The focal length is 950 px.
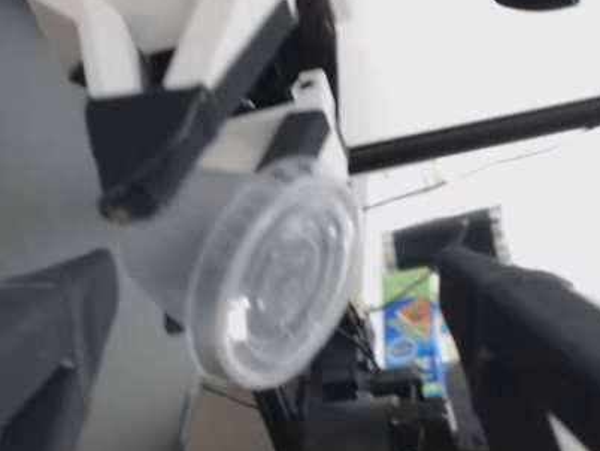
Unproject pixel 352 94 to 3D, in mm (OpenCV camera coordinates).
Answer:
(52, -128, 931)

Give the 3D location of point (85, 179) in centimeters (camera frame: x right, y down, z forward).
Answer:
(-11.1, -2.4, 49.6)

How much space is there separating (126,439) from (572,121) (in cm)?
45.6

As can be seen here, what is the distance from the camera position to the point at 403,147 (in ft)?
2.617

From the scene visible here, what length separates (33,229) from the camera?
43.5cm

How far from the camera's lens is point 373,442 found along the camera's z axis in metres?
0.611

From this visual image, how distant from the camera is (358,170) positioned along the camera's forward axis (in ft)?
2.660

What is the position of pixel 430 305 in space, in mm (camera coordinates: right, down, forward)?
(114, 70, 835)

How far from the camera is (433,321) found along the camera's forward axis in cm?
82.0

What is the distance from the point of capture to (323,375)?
0.655 m

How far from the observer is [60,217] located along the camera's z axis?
463 millimetres

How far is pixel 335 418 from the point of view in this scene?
623mm

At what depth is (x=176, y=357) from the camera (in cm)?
57.1
